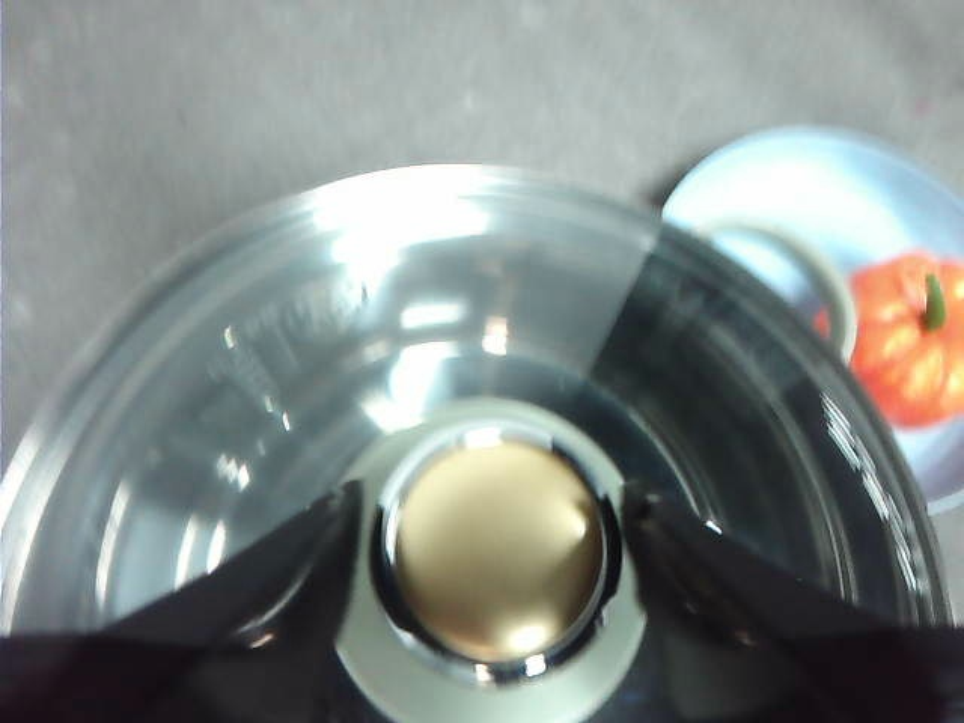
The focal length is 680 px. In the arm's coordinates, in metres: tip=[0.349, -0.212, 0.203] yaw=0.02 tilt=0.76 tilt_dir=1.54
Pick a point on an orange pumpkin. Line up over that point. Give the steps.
Orange pumpkin: at (909, 353)
Where the gripper would land: (492, 500)
Gap right in the picture ≈ 0.197 m
Gap up in the picture ≈ 0.100 m
Picture right, in the arm's axes = (cos(yaw), sin(yaw)) = (cos(0.02), sin(0.02)) = (1.000, 0.020)
Picture up, in the arm's axes = (-sin(yaw), cos(yaw)) = (-0.020, 1.000)
Move = gap right × picture right + gap up × picture up = 0.197 × (1.000, 0.020) + 0.100 × (-0.020, 1.000) = (0.195, 0.104) m
New position = tip + move = (0.349, -0.212) + (0.195, 0.104) = (0.544, -0.108) m
Length of the move = √(0.195² + 0.104²) = 0.221 m
Lined up before the move (within 0.02 m)? 0.221 ≥ 0.02, so no
